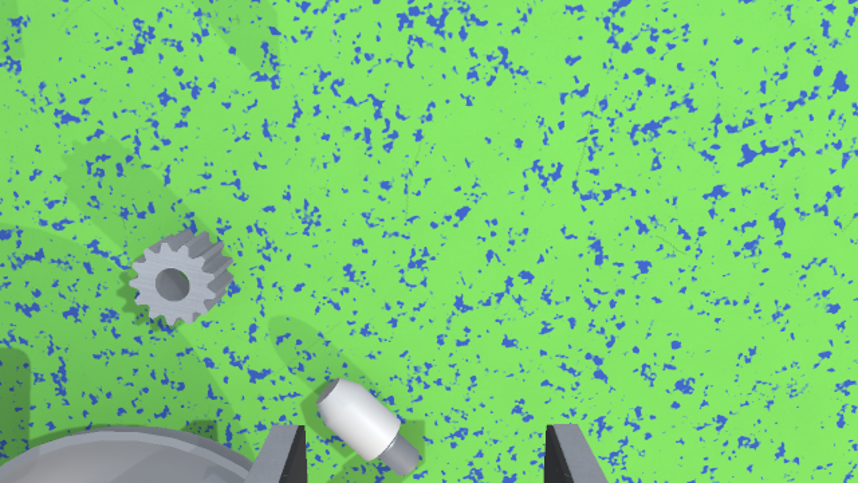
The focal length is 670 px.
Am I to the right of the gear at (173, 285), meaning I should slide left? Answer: yes
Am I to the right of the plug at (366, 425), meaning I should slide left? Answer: yes
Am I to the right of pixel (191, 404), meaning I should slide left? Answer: yes
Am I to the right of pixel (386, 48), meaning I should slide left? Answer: yes
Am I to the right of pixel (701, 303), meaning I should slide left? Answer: no
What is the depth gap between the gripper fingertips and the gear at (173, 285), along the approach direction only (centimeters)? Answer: about 6 centimeters
